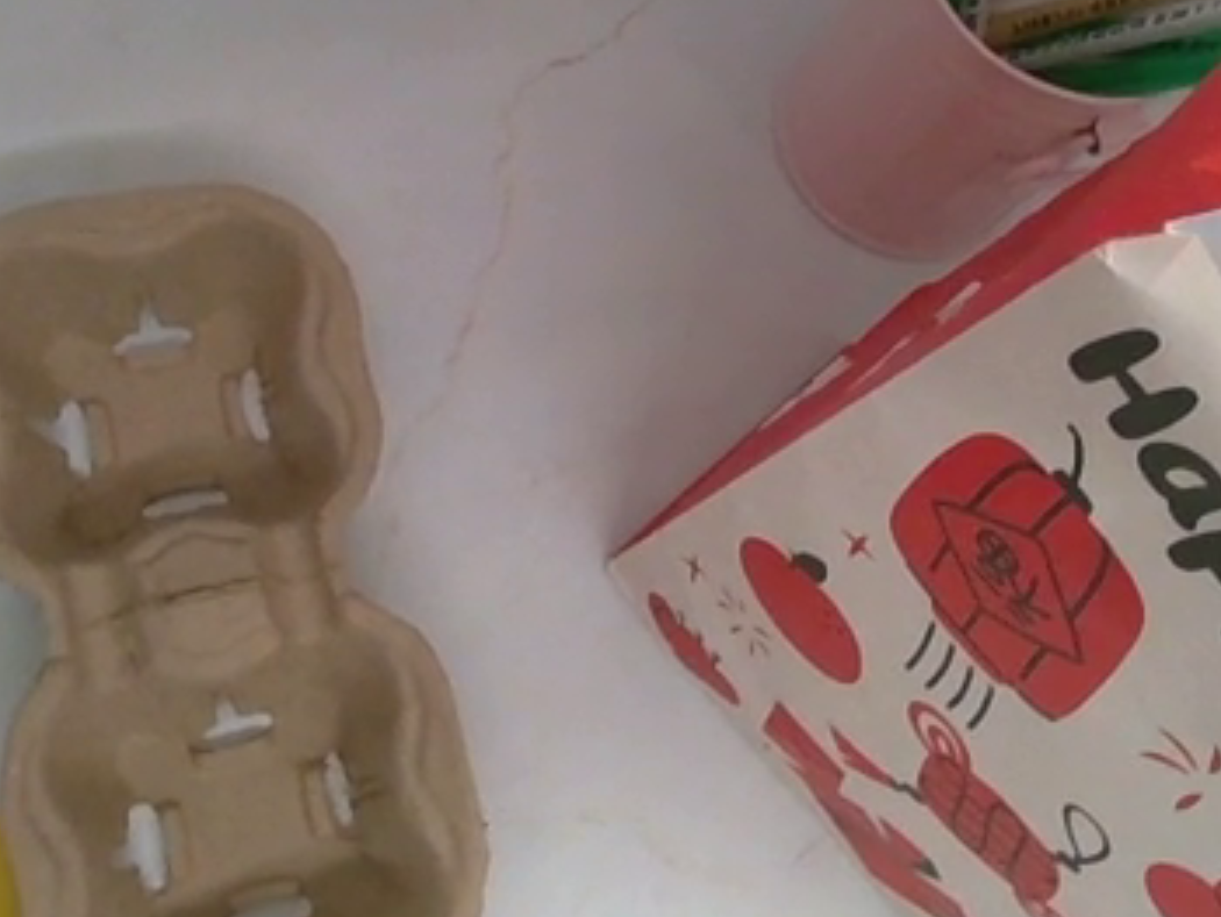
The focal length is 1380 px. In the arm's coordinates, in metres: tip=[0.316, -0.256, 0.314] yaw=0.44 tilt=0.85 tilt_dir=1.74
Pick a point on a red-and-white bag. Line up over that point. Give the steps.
Red-and-white bag: pixel (1055, 594)
Where the gripper would land: (377, 862)
Error right in the image ≈ 0.087 m
Error up in the image ≈ 0.039 m
Image right, in the arm's axes = (cos(yaw), sin(yaw)) = (cos(0.44), sin(0.44)) = (0.905, 0.426)
Image up, in the arm's axes = (-sin(yaw), cos(yaw)) = (-0.426, 0.905)
Move = error right * image right + error up * image up = 0.087 * (0.905, 0.426) + 0.039 * (-0.426, 0.905) = (0.062, 0.072) m
Goal = tip + move = (0.316, -0.256) + (0.062, 0.072) = (0.378, -0.184) m
Distance to move = sqrt(0.062^2 + 0.072^2) = 0.095 m
Already lined up (within 0.02 m)? 0.095 >= 0.02, so no
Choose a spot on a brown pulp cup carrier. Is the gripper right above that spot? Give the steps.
Brown pulp cup carrier: pixel (238, 793)
Where the gripper would land: (377, 862)
Error right in the image ≈ -0.036 m
Error up in the image ≈ 0.017 m
Image right, in the arm's axes = (cos(yaw), sin(yaw)) = (cos(0.44), sin(0.44)) = (0.905, 0.426)
Image up, in the arm's axes = (-sin(yaw), cos(yaw)) = (-0.426, 0.905)
Move = error right * image right + error up * image up = -0.036 * (0.905, 0.426) + 0.017 * (-0.426, 0.905) = (-0.040, 0.000) m
Goal = tip + move = (0.316, -0.256) + (-0.040, 0.000) = (0.276, -0.256) m
Distance to move = sqrt((-0.040)^2 + 0.000^2) = 0.040 m
Lined up (within 0.02 m)? 0.040 >= 0.02, so no
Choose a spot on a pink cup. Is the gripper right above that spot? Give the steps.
Pink cup: pixel (922, 141)
Where the gripper would land: (377, 862)
Error right in the image ≈ 0.136 m
Error up in the image ≈ 0.193 m
Image right, in the arm's axes = (cos(yaw), sin(yaw)) = (cos(0.44), sin(0.44)) = (0.905, 0.426)
Image up, in the arm's axes = (-sin(yaw), cos(yaw)) = (-0.426, 0.905)
Move = error right * image right + error up * image up = 0.136 * (0.905, 0.426) + 0.193 * (-0.426, 0.905) = (0.041, 0.233) m
Goal = tip + move = (0.316, -0.256) + (0.041, 0.233) = (0.357, -0.023) m
Distance to move = sqrt(0.041^2 + 0.233^2) = 0.237 m
Lined up (within 0.02 m)? 0.237 >= 0.02, so no
